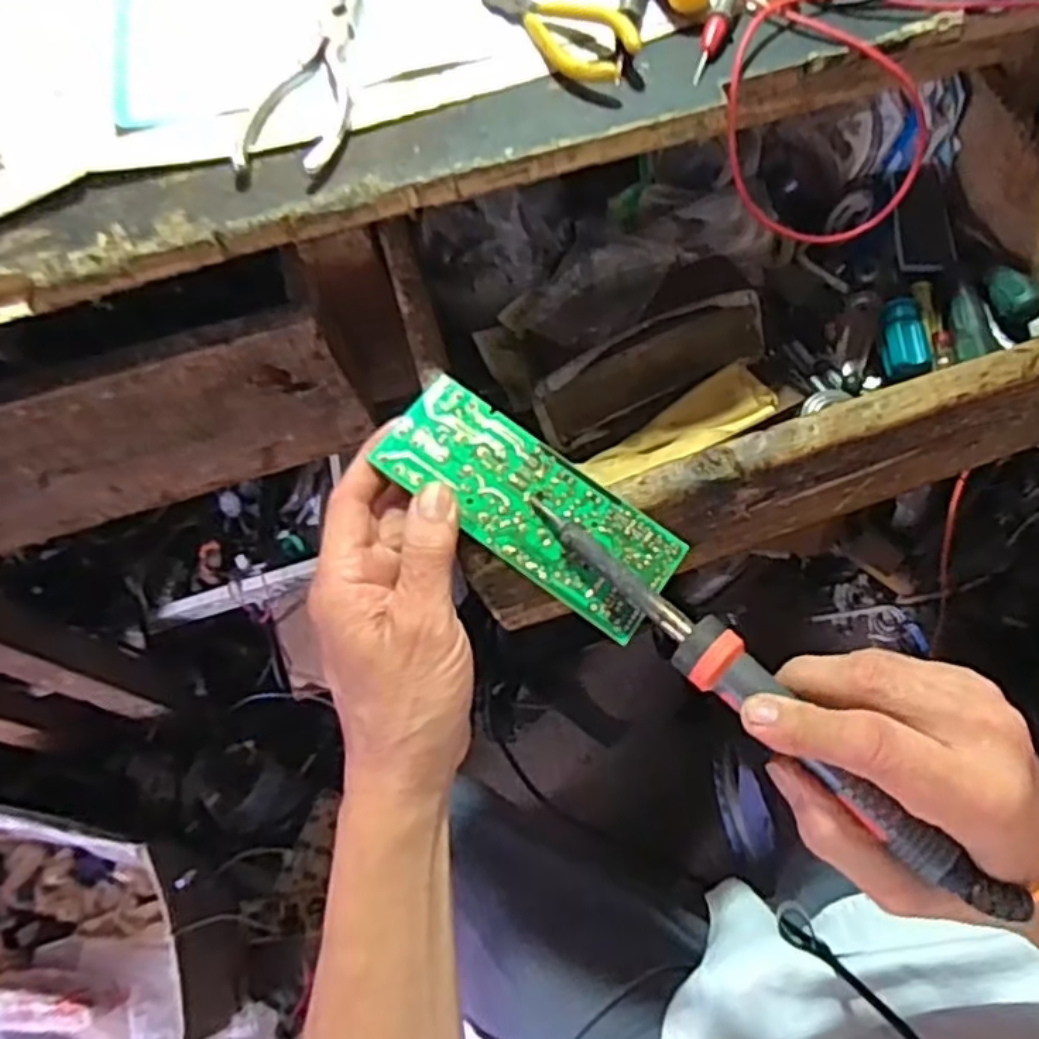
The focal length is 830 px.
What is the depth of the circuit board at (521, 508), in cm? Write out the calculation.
Opposite edges: (406, 411), (660, 593)
Physical size ≈ 14.2 cm
Size in pixels = √((660 − 406)² + (593 − 411)²) = 312 px
Depth = focal length × physical size / size in pixels = 830 × 14.2 / 312 = 37.8 cm
